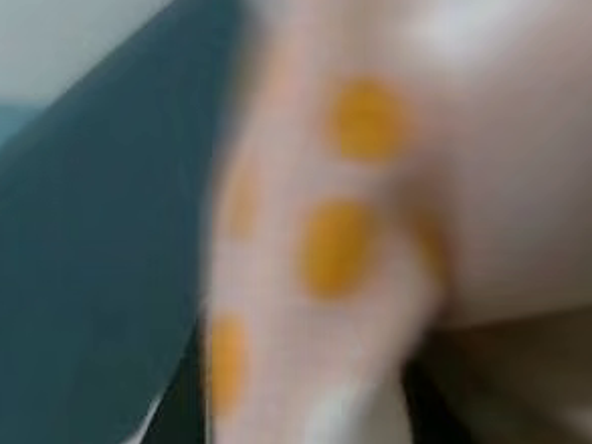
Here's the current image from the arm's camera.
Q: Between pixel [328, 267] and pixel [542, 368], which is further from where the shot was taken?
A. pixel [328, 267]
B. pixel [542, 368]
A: B
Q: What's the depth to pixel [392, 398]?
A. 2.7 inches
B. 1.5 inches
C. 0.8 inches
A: A
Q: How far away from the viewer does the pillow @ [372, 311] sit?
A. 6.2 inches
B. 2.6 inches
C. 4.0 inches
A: B
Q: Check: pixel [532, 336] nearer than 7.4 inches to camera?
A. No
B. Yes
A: B
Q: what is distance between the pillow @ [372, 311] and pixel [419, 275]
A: 0.2 inches
